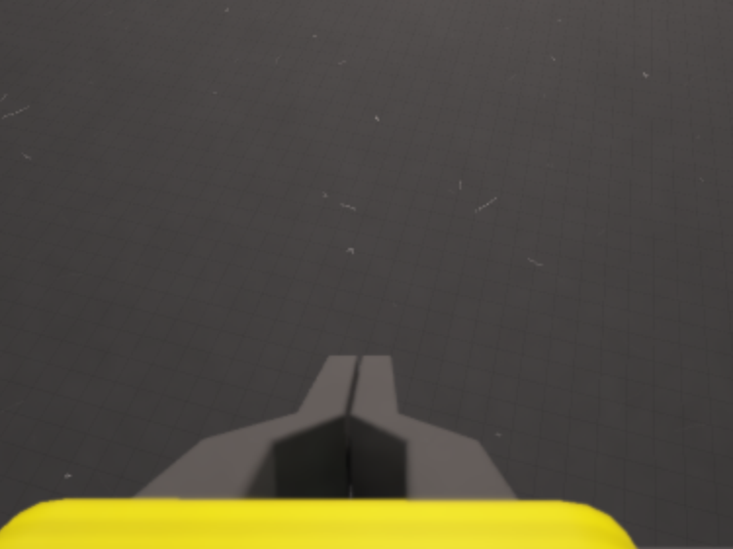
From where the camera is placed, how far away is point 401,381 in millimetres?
252

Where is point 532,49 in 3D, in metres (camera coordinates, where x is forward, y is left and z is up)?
(0.386, -0.140, 0.187)

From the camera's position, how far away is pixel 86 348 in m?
0.28

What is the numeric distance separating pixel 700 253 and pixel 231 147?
323 mm

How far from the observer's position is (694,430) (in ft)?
0.75

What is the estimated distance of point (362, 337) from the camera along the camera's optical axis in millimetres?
266

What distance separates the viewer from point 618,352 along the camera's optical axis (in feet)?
0.82

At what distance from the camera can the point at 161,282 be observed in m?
0.29

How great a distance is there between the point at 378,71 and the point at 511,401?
279 mm

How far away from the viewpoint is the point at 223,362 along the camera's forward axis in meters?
0.27

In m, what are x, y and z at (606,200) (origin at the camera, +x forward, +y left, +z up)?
(0.304, -0.161, 0.049)

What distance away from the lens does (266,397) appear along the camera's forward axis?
0.829 ft

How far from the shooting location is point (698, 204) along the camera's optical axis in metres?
0.30

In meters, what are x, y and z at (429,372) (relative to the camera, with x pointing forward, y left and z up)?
(0.253, -0.035, -0.054)
